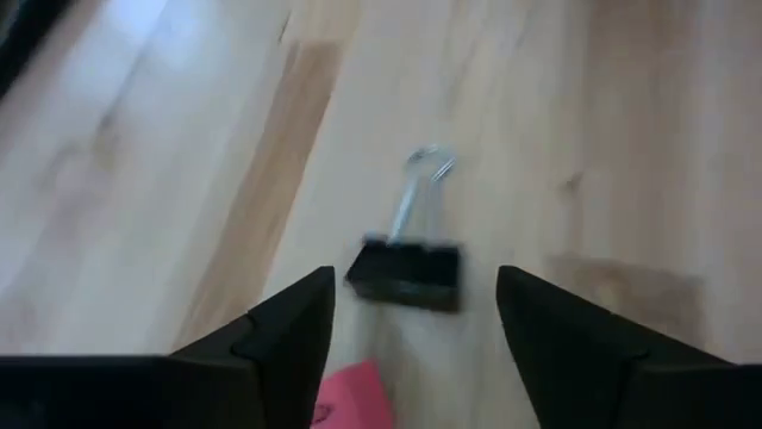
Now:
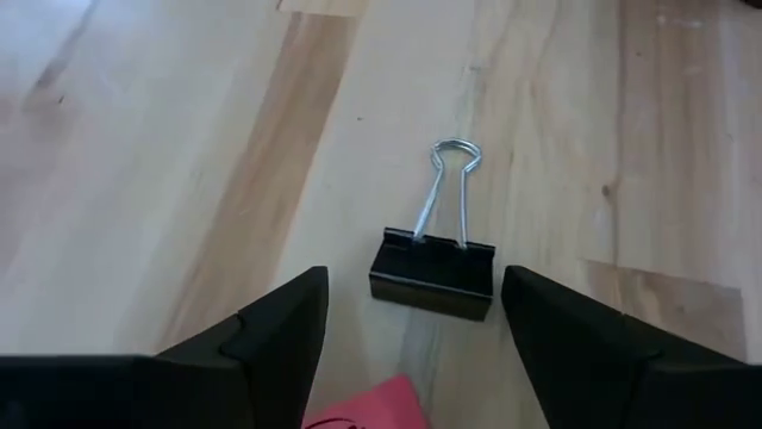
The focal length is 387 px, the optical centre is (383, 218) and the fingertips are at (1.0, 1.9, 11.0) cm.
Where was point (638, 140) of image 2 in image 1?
[602, 134]
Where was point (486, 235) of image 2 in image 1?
[453, 234]
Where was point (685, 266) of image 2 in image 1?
[645, 256]
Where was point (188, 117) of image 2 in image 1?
[208, 141]
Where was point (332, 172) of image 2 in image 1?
[321, 184]
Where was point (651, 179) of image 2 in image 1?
[614, 172]
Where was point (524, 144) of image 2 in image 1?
[490, 146]
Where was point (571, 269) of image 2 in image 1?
[533, 262]
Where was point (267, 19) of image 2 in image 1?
[271, 52]
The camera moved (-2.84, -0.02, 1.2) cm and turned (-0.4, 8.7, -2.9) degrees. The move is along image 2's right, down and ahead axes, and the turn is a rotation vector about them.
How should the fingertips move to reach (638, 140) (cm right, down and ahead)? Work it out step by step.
In image 1: (602, 134)
Lens distortion: small
With the camera's turn undone = (602, 134) rotated by (0.4, -8.7, 2.9) degrees = (534, 146)
Disparity in x = 534 - 638 = -104 px
Pixels from centre = 534 - 383 = 151 px
Depth = (focal length * move right - pixels from centre * move ahead) / disparity = (387 * (-2.84) - 151 * 1.2) / (-104) = (-1099.08 - 181.2) / (-104) = -1280.28 / (-104) = 12.3 cm
Right of the camera = (x - centre x) * depth / focal length = (638 - 383) * 12.3 / 387 = 8.1 cm
Down from the camera = (y - centre y) * depth / focal length = (140 - 218) * 12.3 / 387 = -2.5 cm
From the fingertips = (right, down, depth) - fingertips = (8.1, -2.5, 12.3) - (1.0, 1.9, 11.0) = (7.1, -4.4, 1.3) cm
Between the fingers? no
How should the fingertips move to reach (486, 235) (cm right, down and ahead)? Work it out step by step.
In image 1: (453, 234)
Lens distortion: small
With the camera's turn undone = (453, 234) rotated by (0.4, -8.7, 2.9) degrees = (393, 233)
Disparity in x = 393 - 486 = -93 px
Pixels from centre = 393 - 383 = 10 px
Depth = (focal length * move right - pixels from centre * move ahead) / disparity = (387 * (-2.84) - 10 * 1.2) / (-93) = (-1099.08 - 12) / (-93) = -1111.08 / (-93) = 11.9 cm
Right of the camera = (x - centre x) * depth / focal length = (486 - 383) * 11.9 / 387 = 3.2 cm
Down from the camera = (y - centre y) * depth / focal length = (235 - 218) * 11.9 / 387 = 0.5 cm
From the fingertips = (right, down, depth) - fingertips = (3.2, 0.5, 11.9) - (1.0, 1.9, 11.0) = (2.2, -1.4, 0.9) cm
Between the fingers? maybe
